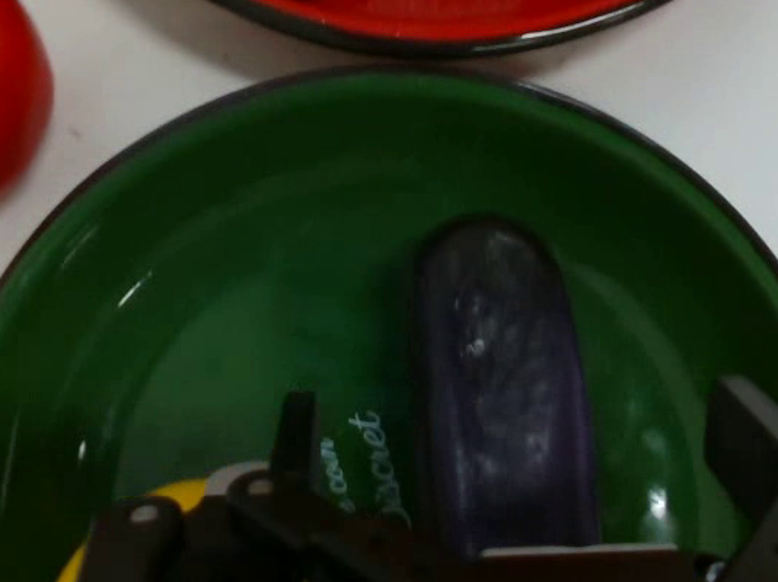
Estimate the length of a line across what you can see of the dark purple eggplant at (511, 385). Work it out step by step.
Physical span ~ 3.7 cm
Edges: (421, 392), (583, 381)
Span in pixels = sqrt((583 - 421)**2 + (392 - 381)**2) = 162 px
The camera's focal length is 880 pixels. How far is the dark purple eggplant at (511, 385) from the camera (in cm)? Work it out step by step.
Depth = focal length * physical span / span in pixels = 880 * 3.7 / 162 = 20.1 cm
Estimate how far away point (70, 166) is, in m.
0.259
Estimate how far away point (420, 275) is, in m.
0.216
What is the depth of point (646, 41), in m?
0.265
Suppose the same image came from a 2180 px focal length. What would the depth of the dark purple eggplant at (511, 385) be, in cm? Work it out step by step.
Depth = focal length * physical span / span in pixels = 2180 * 3.7 / 162 = 49.8 cm
